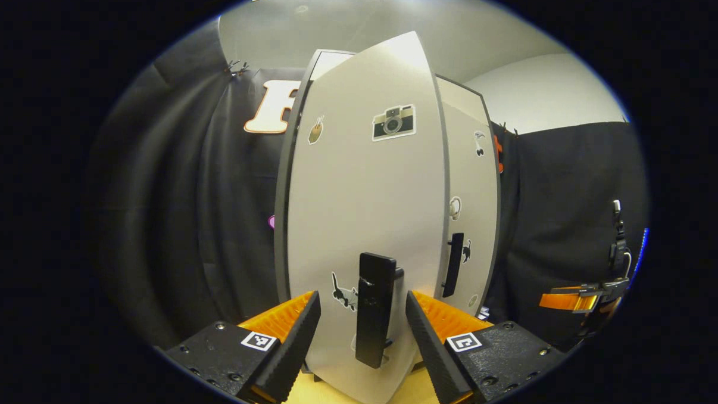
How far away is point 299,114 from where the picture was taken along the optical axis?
1.045ft

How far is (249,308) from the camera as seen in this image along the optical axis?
0.583 metres

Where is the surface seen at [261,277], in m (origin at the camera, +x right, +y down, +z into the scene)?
(-0.381, 0.328, 0.615)

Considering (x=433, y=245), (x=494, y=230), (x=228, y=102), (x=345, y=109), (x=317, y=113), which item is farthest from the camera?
(x=228, y=102)

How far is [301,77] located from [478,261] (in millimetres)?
996

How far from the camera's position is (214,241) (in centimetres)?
53.8

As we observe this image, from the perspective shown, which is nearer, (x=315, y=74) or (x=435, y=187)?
(x=435, y=187)

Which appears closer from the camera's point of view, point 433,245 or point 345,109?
point 433,245

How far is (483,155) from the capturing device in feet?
1.322

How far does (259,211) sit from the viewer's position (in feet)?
2.039

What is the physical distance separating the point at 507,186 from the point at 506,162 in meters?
0.166

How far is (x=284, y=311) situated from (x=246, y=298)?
2.422 feet

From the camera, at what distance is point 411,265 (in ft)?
0.468

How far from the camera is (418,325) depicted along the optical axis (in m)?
0.089

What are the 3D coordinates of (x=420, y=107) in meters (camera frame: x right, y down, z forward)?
(0.055, -0.100, 0.151)

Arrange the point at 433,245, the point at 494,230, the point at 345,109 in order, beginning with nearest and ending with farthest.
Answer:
the point at 433,245, the point at 345,109, the point at 494,230

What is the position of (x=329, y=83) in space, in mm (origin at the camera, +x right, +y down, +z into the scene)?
(-54, -240, 275)

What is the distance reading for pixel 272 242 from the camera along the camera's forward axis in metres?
0.636

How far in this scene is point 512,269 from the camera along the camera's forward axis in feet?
2.689

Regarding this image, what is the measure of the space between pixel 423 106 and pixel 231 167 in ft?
2.260

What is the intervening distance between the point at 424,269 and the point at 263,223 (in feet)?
2.077

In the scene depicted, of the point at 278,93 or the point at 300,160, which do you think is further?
the point at 278,93

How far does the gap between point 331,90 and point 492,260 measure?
22.46 inches
